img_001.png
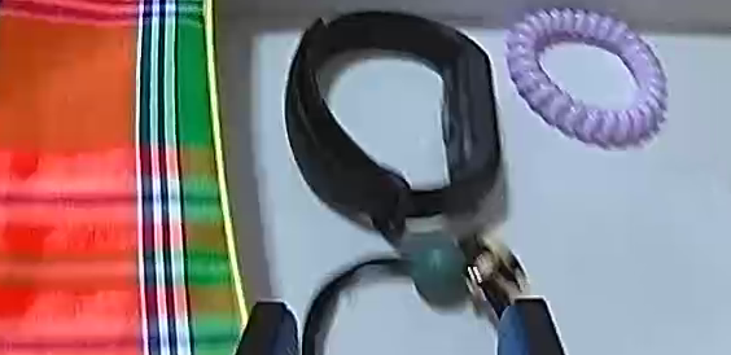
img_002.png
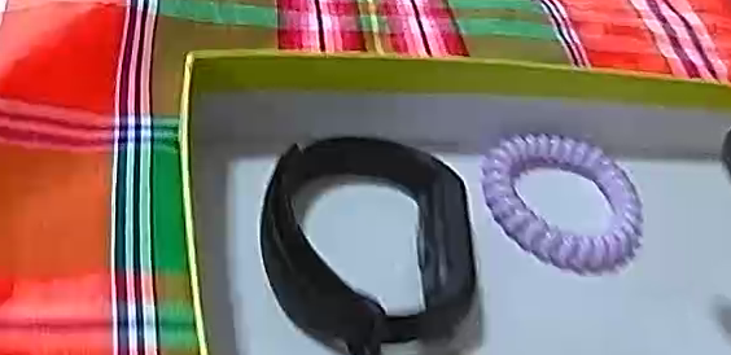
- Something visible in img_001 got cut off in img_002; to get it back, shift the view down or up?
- Down.
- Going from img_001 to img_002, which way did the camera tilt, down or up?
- Up.
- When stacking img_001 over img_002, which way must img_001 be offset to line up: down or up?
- Down.
